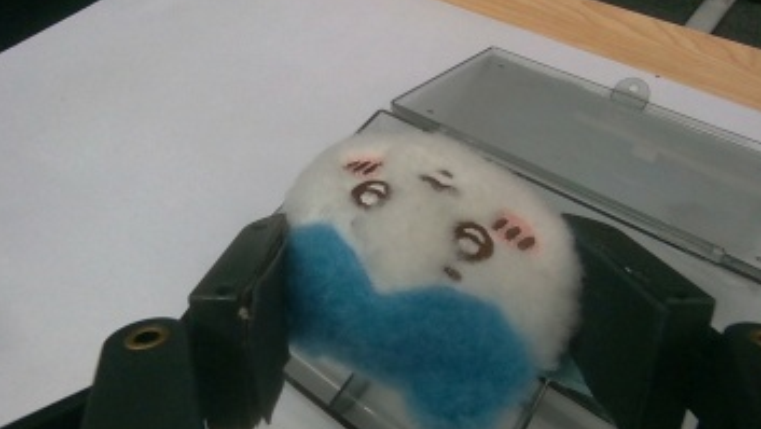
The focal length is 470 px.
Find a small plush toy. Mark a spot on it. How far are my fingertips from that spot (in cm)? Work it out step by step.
Where the fingertips would meet: at (415, 251), depth ≈ 11.2 cm
Small plush toy: at (434, 274), depth ≈ 6.8 cm
Ahead = object depth - fingertip depth = 6.8 - 11.2 = -4.4 cm
Right of the fingertips ≈ -0.1 cm
Down from the fingertips ≈ 0.1 cm
Straight-line distance = √(ahead² + right² + down²) = √((-4.4)² + (-0.1)² + 0.1²) = 4.4 cm
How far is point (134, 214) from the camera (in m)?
0.253
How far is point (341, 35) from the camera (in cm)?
34.0
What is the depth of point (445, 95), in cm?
29.4
